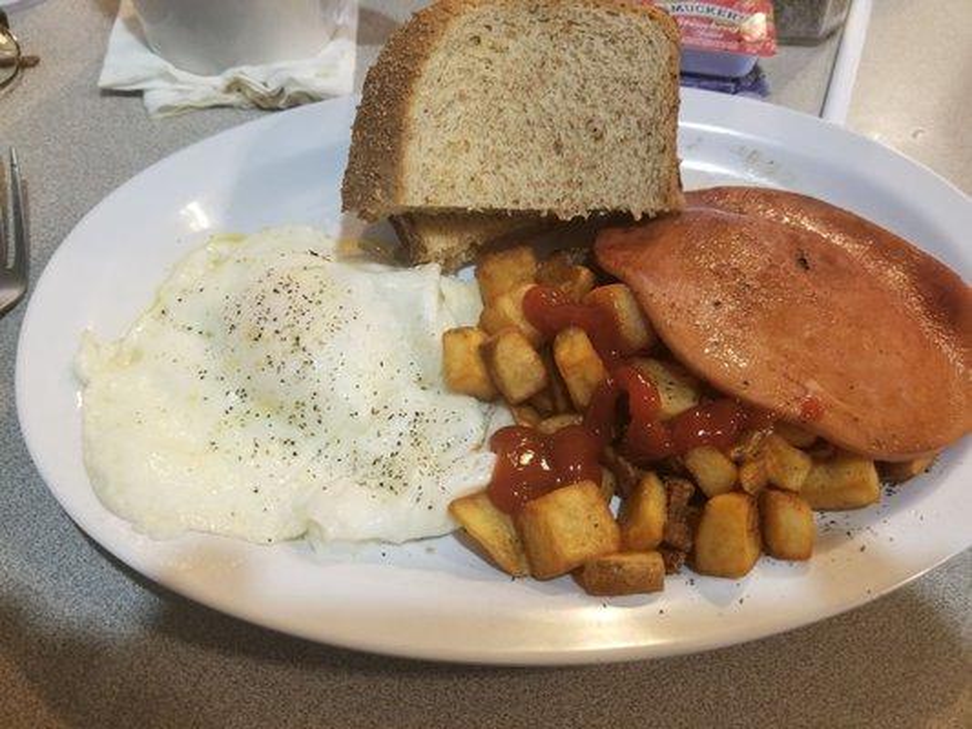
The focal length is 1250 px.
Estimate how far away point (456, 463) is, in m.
0.39
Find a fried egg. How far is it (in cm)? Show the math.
Pixel: (285, 400)
Endpoints: (84, 403), (489, 407)
Apparent size = sqrt((489 - 84)^2 + (407 - 403)^2) = 405 px
True size: about 12.9 cm
Depth = focal length * true size / apparent size = 1250 * 12.9 / 405 = 39.8 cm
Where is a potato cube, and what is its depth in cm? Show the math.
Pixel: (566, 529)
Endpoints: (526, 551), (608, 509)
Apparent size = sqrt((608 - 526)^2 + (551 - 509)^2) = 92 px
True size: about 2.6 cm
Depth = focal length * true size / apparent size = 1250 * 2.6 / 92 = 35.3 cm
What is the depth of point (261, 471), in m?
0.38
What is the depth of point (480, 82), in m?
0.42
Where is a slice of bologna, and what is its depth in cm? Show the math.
Pixel: (808, 316)
Endpoints: (604, 232), (969, 396)
Apparent size = sqrt((969 - 604)^2 + (396 - 232)^2) = 400 px
True size: about 12.5 cm
Depth = focal length * true size / apparent size = 1250 * 12.5 / 400 = 39.1 cm
